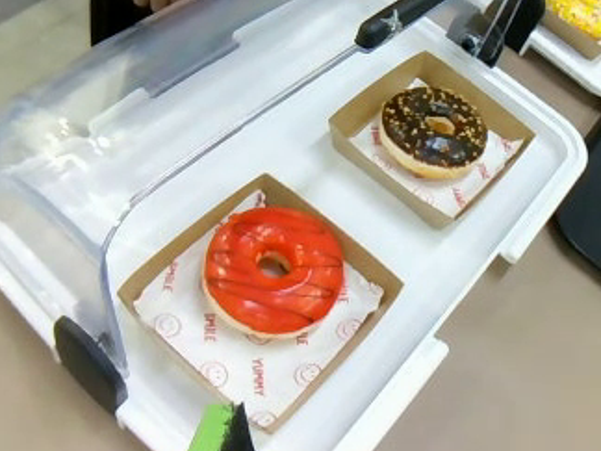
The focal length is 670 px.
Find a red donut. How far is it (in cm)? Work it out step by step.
Pixel: (275, 260)
Edges: (207, 258), (342, 285)
Apparent size = √((342 − 207)² + (285 − 258)²) = 138 px
Real size ≈ 9.1 cm
Distance from the camera = focal length × real size ÷ apparent size = 670 × 9.1 ÷ 138 = 44.2 cm
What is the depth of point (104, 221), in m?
0.268
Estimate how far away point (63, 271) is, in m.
0.320
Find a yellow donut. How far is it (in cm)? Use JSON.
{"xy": [572, 0], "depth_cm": 73.8}
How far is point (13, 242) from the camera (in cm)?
38.8
